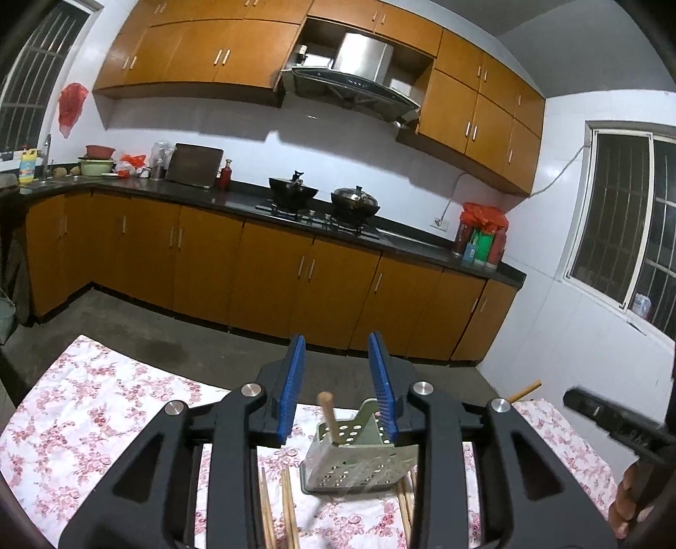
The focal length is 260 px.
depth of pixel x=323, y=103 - 160 cm
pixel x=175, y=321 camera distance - 141 cm
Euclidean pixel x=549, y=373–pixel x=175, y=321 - 243 cm
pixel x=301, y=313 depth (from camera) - 150 cm
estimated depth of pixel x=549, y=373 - 118 cm
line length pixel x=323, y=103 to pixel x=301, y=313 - 147 cm
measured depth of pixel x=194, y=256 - 130 cm
